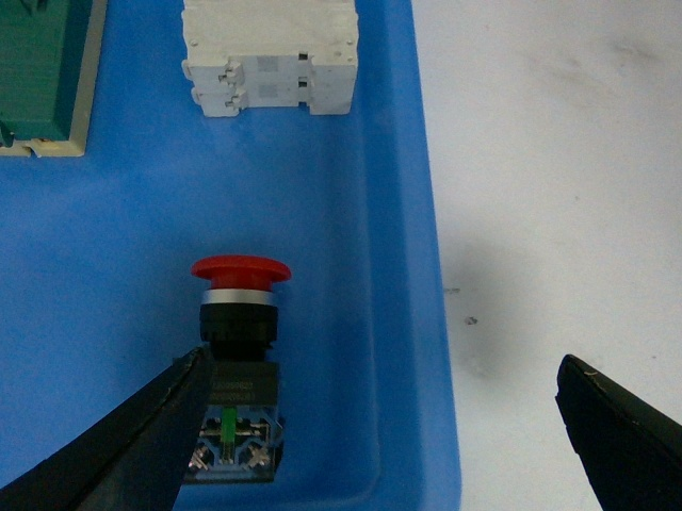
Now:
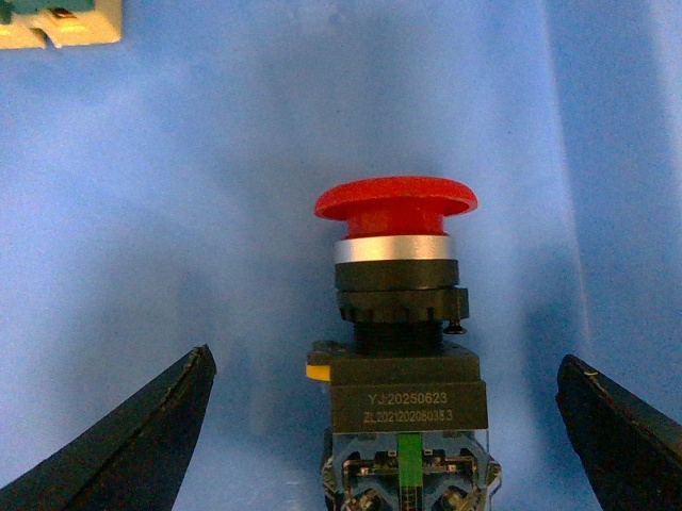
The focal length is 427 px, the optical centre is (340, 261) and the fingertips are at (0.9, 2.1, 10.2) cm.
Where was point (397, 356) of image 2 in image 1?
[230, 361]
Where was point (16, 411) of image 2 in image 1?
out of view
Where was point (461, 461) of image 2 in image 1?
[260, 426]
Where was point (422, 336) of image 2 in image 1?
[248, 350]
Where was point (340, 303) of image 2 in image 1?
[201, 328]
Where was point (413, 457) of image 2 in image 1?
[230, 423]
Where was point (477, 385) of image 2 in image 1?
[272, 379]
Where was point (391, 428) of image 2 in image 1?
[218, 403]
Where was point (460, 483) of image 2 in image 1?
[258, 440]
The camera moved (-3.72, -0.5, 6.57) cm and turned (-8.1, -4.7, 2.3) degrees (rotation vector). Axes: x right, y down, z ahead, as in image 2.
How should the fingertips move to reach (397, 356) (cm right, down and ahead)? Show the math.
Same point in image 1: (230, 361)
Lens distortion: small
Without the rotation = (230, 361) rotated by (8.1, 4.7, -2.3) degrees = (271, 301)
Parallax in x = 271 - 397 = -126 px
Pixels from centre = 271 - 340 = -69 px
Depth = (focal length * move right - pixels from centre * move ahead) / parallax = (427 * (-3.72) - (-69) * 6.57) / (-126) = (-1588.44 - (-453.33)) / (-126) = -1135.11 / (-126) = 9.0 cm
Right of the camera = (x - centre x) * depth / focal length = (397 - 340) * 9.0 / 427 = 1.2 cm
Down from the camera = (y - centre y) * depth / focal length = (356 - 261) * 9.0 / 427 = 2.0 cm
From the fingertips = (right, down, depth) - fingertips = (1.2, 2.0, 9.0) - (0.9, 2.1, 10.2) = (0.3, -0.1, -1.2) cm
Is that point where the fingertips would close? yes
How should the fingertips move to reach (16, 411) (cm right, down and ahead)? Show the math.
Same point in image 1: out of view, so can't triangulate
Depth: about 11.5 cm
Right of the camera = (x - centre x) * depth / focal length = (16 - 340) * 11.5 / 427 = -8.7 cm
Down from the camera = (y - centre y) * depth / focal length = (411 - 261) * 11.5 / 427 = 4.0 cm
From the fingertips = (right, down, depth) - fingertips = (-8.7, 4.0, 11.5) - (0.9, 2.1, 10.2) = (-9.6, 1.9, 1.3) cm
Is that point where the fingertips would close? no
